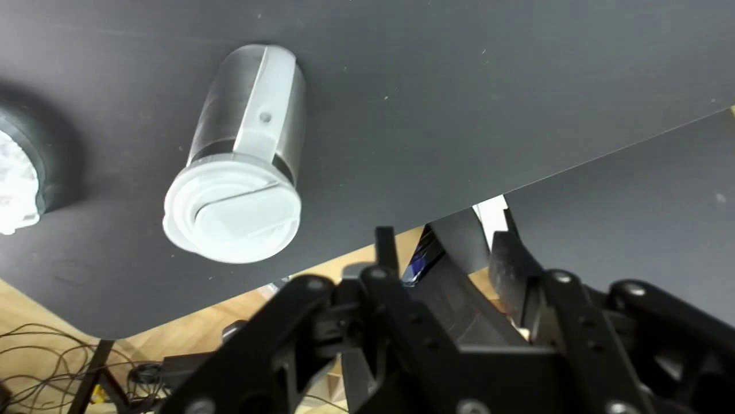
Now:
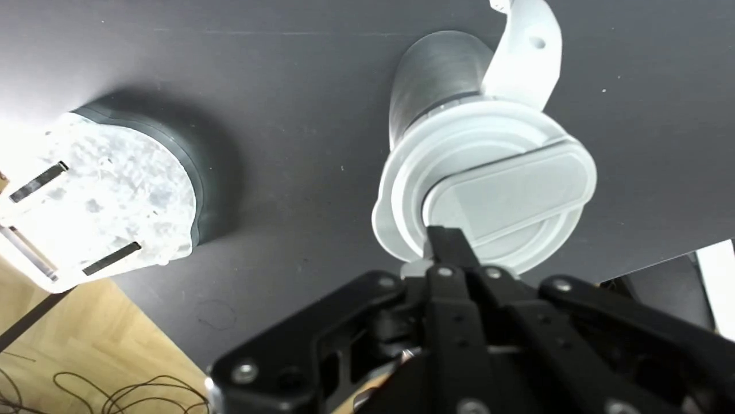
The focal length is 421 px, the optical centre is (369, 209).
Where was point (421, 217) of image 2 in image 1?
[195, 226]
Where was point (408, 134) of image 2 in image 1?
[179, 178]
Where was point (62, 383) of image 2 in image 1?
out of view
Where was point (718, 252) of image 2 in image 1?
[490, 205]
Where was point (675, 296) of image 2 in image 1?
[464, 236]
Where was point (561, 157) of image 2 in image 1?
[275, 194]
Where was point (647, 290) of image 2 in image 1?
[445, 233]
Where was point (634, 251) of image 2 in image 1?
[419, 210]
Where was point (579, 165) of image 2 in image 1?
[287, 199]
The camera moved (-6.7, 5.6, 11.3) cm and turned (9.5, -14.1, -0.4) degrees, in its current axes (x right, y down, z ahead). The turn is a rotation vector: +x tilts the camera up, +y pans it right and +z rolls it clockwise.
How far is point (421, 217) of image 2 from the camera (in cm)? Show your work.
Match in image 1: (195, 226)
Lens distortion: small
Without the rotation = (195, 226) rotated by (-9.5, 14.1, 0.4) degrees = (305, 293)
Disparity in x = 305 - 421 = -116 px
Pixels from centre = 305 - 369 = -64 px
Depth = (focal length * move right - pixels from centre * move ahead) / disparity = (421 * (-6.7) - (-64) * 11.3) / (-116) = (-2820.7 - (-723.2)) / (-116) = -2097.5 / (-116) = 18.1 cm
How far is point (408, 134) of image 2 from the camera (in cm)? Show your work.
Match in image 1: (179, 178)
Lens distortion: small
Without the rotation = (179, 178) rotated by (-9.5, 14.1, 0.4) degrees = (293, 247)
Disparity in x = 293 - 408 = -115 px
Pixels from centre = 293 - 369 = -76 px
Depth = (focal length * move right - pixels from centre * move ahead) / disparity = (421 * (-6.7) - (-76) * 11.3) / (-115) = (-2820.7 - (-858.8)) / (-115) = -1961.9 / (-115) = 17.1 cm
